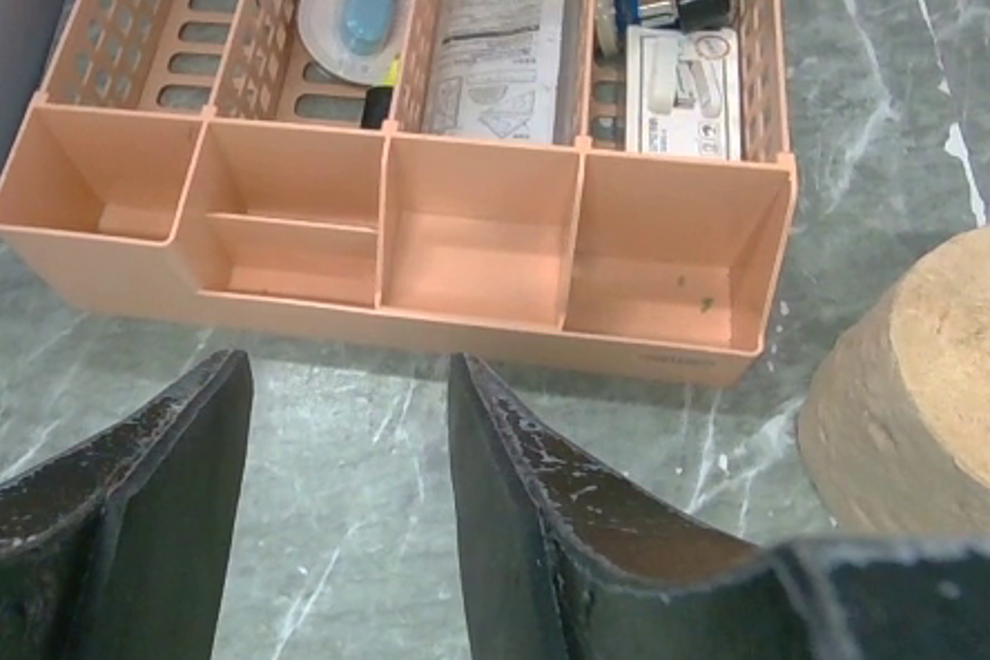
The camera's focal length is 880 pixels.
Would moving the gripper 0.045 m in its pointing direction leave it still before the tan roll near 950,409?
Yes.

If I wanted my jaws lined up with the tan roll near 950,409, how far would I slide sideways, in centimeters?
right: 18.2

